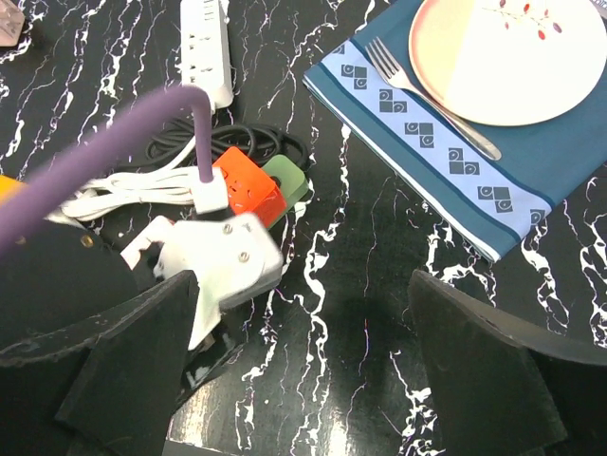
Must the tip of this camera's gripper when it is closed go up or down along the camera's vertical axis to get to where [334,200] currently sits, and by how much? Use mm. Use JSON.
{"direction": "up", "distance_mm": 53}

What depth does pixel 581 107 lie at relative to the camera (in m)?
0.394

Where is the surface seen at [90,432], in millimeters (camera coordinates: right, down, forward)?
(-45, 42, 76)

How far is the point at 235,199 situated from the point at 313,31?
0.270 m

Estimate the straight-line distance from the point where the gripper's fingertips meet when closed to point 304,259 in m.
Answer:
0.246

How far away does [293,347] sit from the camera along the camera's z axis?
0.374 metres

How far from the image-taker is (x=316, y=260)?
0.393m

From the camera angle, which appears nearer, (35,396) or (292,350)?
(35,396)

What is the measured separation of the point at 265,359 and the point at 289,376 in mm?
30

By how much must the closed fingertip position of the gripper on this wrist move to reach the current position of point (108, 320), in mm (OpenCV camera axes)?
(-49, 3, -55)

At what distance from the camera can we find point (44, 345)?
7.8cm

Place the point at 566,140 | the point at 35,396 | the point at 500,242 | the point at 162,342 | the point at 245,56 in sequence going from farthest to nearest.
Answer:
the point at 245,56 > the point at 566,140 > the point at 500,242 > the point at 162,342 > the point at 35,396

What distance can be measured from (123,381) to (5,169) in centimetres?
52.3

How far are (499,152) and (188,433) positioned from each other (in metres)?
0.432

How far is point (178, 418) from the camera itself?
37.0cm

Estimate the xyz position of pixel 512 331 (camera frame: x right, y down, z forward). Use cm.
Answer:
(4.8, 2.3, 8.6)

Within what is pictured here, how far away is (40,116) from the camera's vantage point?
0.484 m

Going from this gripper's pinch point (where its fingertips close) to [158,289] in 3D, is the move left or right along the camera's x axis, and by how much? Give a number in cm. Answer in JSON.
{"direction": "left", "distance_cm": 4.7}

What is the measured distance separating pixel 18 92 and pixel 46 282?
20.81 inches

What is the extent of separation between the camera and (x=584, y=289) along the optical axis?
1.165 ft

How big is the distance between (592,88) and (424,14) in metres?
0.201

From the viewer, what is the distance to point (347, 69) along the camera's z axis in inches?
17.31

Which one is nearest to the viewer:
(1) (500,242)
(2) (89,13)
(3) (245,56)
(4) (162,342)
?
(4) (162,342)

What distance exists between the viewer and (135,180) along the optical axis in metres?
0.406

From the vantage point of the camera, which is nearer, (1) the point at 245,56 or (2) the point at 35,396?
(2) the point at 35,396

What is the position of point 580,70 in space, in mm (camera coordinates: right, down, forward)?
(294, -173, 395)

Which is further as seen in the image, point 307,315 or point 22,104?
point 22,104
